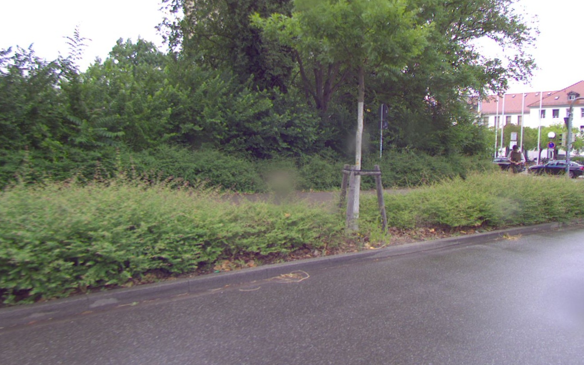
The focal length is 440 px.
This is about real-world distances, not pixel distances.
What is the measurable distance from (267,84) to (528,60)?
20902 mm

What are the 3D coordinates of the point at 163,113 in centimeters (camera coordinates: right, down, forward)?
(-341, -177, 1164)

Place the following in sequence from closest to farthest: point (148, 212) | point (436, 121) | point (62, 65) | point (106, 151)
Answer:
point (148, 212)
point (106, 151)
point (62, 65)
point (436, 121)

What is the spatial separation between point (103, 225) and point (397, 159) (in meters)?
13.8

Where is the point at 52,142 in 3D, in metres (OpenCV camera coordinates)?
(-5.29, -0.86, 9.69)

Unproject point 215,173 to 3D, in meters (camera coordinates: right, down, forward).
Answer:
(-2.10, -0.25, 12.07)

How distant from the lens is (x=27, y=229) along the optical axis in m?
3.88

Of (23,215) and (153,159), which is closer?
(23,215)

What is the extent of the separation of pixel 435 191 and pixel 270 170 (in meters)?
5.25

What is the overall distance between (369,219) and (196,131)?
734 cm

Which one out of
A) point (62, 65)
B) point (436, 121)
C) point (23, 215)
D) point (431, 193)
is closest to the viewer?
point (23, 215)

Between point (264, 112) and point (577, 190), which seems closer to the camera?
point (577, 190)

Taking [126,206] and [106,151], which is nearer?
[126,206]

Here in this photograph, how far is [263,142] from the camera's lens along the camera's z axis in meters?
14.2

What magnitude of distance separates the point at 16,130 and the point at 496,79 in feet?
97.9

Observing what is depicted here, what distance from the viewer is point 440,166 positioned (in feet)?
60.2

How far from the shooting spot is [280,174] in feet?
44.0

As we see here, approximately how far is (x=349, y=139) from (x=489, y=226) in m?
9.65

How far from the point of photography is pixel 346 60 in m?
7.36

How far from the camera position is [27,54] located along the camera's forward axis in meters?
10.0

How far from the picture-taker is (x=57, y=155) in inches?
392

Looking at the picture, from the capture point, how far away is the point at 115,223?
4.76m

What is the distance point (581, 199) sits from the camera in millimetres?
11017
